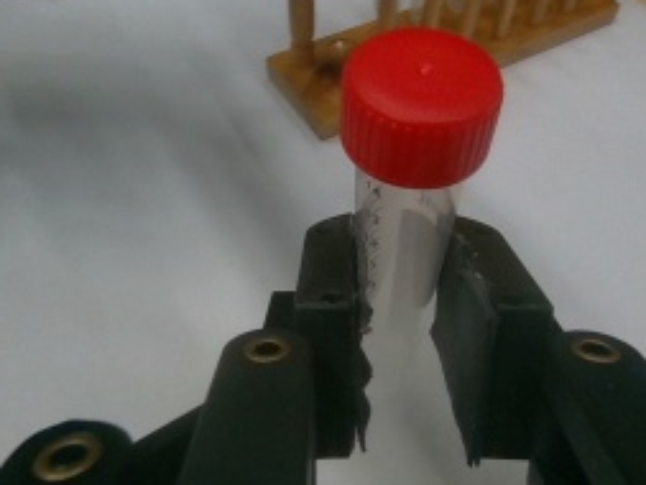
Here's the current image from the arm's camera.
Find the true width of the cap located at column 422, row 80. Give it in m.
0.017 m wide.

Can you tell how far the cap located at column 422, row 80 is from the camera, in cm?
I'd say 6.2 cm.

